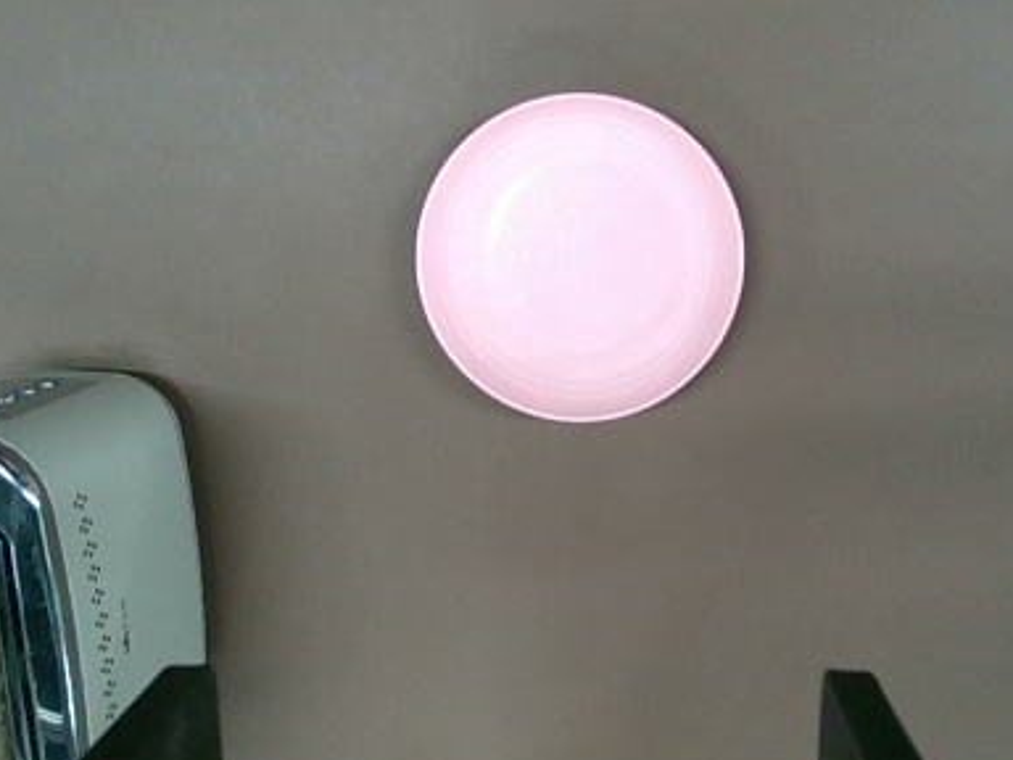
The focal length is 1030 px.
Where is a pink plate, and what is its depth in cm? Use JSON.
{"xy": [579, 257], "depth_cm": 64.3}
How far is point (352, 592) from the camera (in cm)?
69.1
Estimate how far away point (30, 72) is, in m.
0.640
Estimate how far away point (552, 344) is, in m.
0.649
